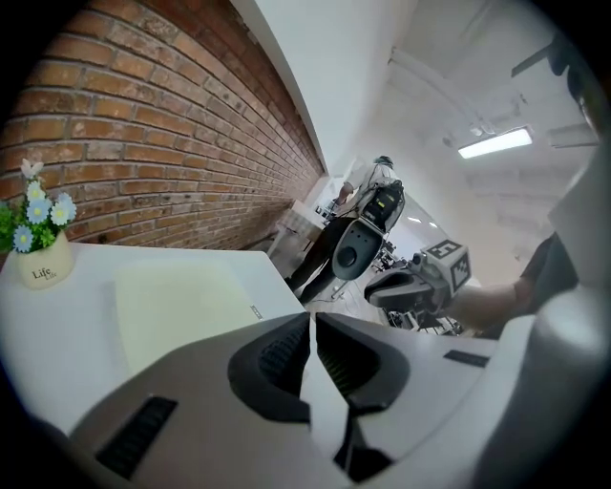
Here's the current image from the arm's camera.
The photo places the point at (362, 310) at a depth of 226.9 cm.
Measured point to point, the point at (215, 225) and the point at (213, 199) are 23.4 cm apart.
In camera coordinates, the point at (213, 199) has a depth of 72.5 cm.
